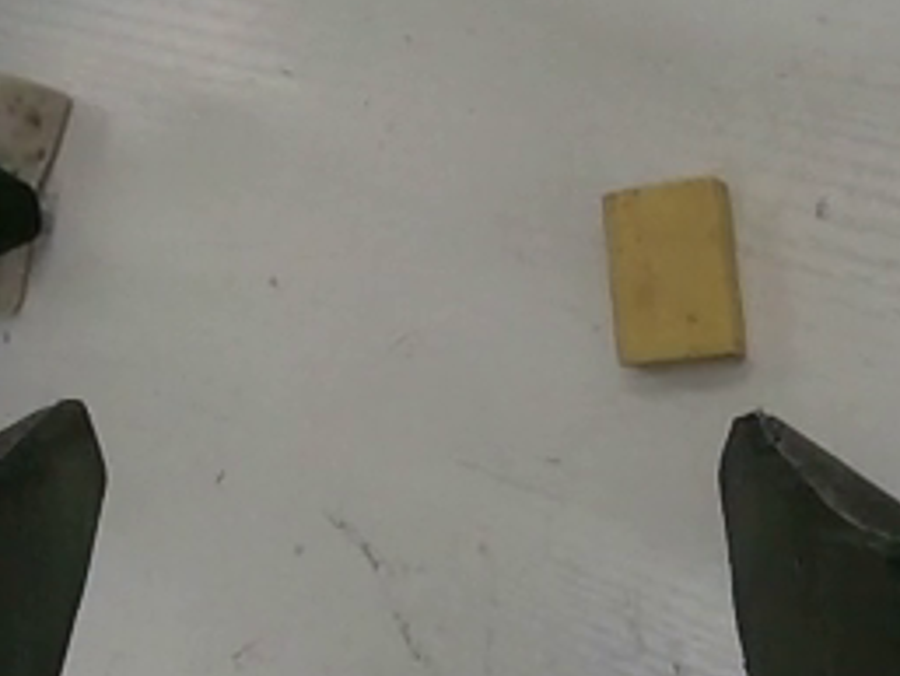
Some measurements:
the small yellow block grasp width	2.3 centimetres
